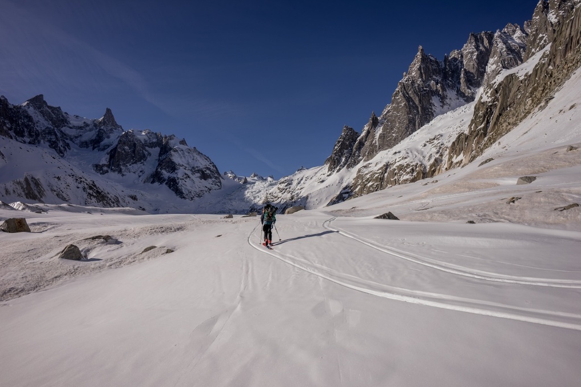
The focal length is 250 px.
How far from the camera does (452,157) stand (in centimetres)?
6745

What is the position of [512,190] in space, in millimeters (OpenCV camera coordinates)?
(15344, -237, 17539)

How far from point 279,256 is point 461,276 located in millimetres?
5443

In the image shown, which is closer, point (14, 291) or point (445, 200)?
point (14, 291)

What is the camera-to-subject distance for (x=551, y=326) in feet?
10.9

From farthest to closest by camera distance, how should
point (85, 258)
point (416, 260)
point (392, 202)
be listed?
point (392, 202)
point (85, 258)
point (416, 260)

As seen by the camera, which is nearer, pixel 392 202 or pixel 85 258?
pixel 85 258

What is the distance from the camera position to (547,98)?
39.8 metres

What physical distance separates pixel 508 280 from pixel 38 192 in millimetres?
81618

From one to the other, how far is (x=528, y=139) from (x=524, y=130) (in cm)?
668

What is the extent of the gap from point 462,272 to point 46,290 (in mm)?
11905

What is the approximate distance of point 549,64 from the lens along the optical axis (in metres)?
47.4

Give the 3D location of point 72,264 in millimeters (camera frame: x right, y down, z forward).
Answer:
(-8878, 2898, 10437)

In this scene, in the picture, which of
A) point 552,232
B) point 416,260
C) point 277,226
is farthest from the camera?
point 277,226

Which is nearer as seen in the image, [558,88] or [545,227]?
[545,227]

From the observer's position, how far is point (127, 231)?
18016 mm

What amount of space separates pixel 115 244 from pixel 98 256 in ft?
6.65

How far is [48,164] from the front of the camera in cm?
6972

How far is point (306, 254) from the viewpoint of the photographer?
9081 mm

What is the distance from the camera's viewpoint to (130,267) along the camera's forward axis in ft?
34.5

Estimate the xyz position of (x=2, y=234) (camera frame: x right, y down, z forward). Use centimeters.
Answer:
(-1863, 263, 1653)

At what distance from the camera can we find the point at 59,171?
7084cm

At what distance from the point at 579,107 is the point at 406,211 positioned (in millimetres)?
27766
